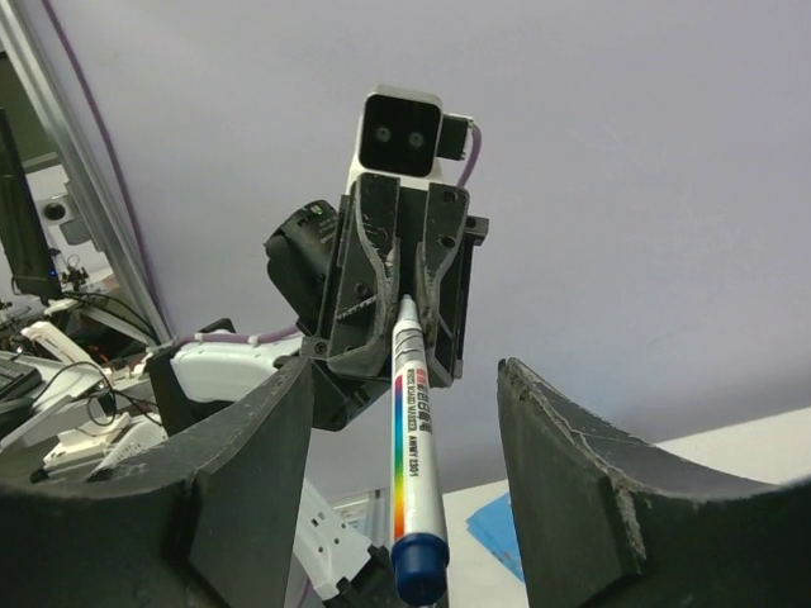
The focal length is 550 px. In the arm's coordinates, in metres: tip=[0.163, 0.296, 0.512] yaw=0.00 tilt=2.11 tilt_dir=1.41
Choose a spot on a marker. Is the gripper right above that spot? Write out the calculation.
Marker: pixel (418, 551)
Where the gripper would land: (406, 374)
Offset right in the image ≈ 0.002 m
Offset up in the image ≈ -0.060 m
Image right, in the arm's axes = (cos(yaw), sin(yaw)) = (cos(0.00), sin(0.00)) = (1.000, 0.000)
Image up, in the arm's axes = (-sin(yaw), cos(yaw)) = (0.000, 1.000)
Move = offset right × image right + offset up × image up = 0.002 × (1.000, 0.000) + (-0.060) × (0.000, 1.000) = (0.002, -0.060) m
Goal = tip + move = (0.163, 0.296) + (0.002, -0.060) = (0.165, 0.236) m
Length of the move = √(0.002² + (-0.060)²) = 0.060 m
Lined up (within 0.02 m)? 0.060 ≥ 0.02, so no
